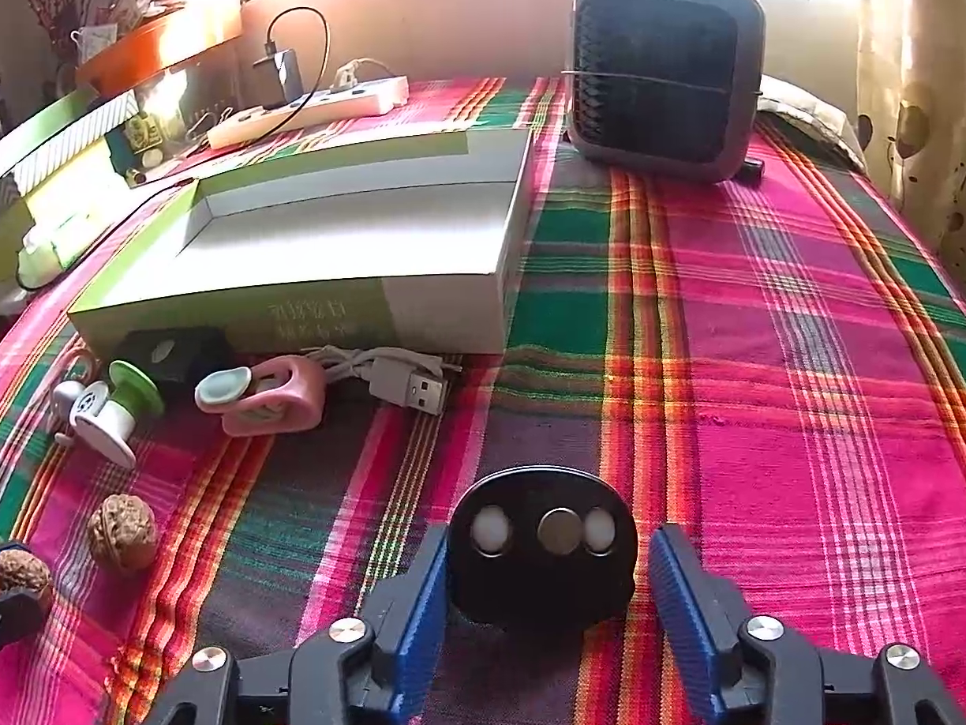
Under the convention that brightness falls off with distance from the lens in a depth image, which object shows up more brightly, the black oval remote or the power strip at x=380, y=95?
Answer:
the black oval remote
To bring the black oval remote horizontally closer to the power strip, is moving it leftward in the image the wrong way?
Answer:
no
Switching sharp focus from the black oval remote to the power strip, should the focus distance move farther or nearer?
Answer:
farther
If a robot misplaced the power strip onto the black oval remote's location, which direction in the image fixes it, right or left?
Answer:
left
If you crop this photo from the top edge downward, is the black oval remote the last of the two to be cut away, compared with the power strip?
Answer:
yes
